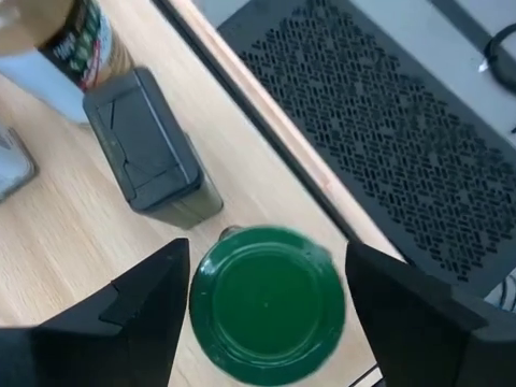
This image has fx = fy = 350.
[request] For an arm entering from the left edge of the camera's view, which of the tan-lidded jar at (47, 42) or the green-lidded jar at (268, 297) is first in line? Format: JSON
[reply] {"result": "the tan-lidded jar"}
[request] If we want the tan-lidded jar at (47, 42) and the green-lidded jar at (268, 297) less likely to touch, which way should the green-lidded jar at (268, 297) be nudged sideways in the picture, right or left? Format: JSON
[reply] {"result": "right"}
[request] With y measured downward from the top of the image, whose center has the lower y number, the tan-lidded jar at (47, 42) or the green-lidded jar at (268, 297)? Format: JSON
[reply] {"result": "the tan-lidded jar"}
